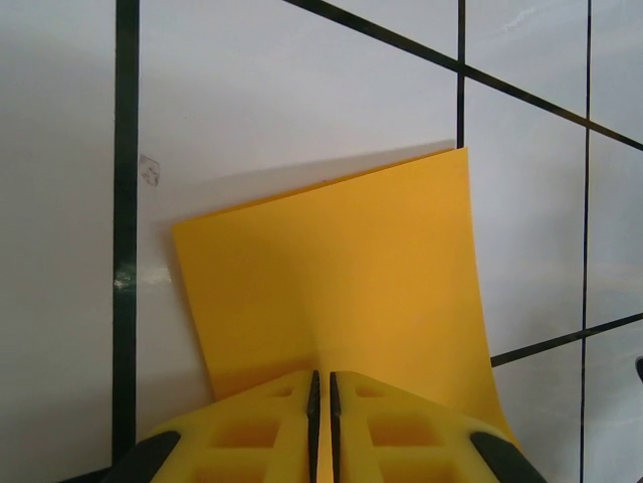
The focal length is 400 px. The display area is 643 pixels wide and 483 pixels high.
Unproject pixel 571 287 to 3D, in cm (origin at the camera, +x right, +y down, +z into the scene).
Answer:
(11.4, 2.0, 17.9)

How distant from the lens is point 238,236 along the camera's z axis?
8.5 centimetres

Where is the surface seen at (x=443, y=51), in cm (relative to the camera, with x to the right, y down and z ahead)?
(3.9, -6.0, 12.4)

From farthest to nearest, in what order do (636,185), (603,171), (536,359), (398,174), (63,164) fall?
(636,185) → (603,171) → (536,359) → (398,174) → (63,164)

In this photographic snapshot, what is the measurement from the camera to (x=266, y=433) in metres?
0.07

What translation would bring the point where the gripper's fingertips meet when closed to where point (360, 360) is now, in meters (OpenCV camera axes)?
(0.009, -0.003, 0.011)

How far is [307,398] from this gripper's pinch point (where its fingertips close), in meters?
0.02

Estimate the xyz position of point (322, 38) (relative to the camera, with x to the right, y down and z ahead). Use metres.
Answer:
(0.001, -0.050, 0.097)

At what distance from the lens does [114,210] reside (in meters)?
0.07

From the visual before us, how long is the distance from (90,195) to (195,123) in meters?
0.02

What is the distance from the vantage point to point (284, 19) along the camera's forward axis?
9.1 cm

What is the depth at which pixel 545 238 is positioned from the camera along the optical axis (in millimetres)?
164

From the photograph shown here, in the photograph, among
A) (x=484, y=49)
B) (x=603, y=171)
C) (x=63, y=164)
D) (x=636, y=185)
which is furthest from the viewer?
(x=636, y=185)

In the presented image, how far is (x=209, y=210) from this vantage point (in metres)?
0.08

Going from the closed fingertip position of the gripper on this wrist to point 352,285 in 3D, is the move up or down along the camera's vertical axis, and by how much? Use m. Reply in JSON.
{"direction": "up", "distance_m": 0.023}

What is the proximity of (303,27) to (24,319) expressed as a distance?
8.3 centimetres

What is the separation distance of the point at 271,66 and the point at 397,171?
0.04 meters

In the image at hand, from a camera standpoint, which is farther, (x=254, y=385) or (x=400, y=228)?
(x=400, y=228)

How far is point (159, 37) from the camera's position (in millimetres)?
75

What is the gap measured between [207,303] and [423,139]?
7.9cm

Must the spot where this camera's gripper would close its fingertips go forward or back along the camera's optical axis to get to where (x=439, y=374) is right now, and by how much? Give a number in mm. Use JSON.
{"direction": "forward", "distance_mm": 31}

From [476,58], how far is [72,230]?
5.18 inches

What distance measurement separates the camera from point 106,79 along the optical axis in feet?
0.23

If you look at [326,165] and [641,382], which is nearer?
[326,165]

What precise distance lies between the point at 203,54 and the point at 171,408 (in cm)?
7.1

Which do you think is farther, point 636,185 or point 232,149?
point 636,185

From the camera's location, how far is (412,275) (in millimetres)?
116
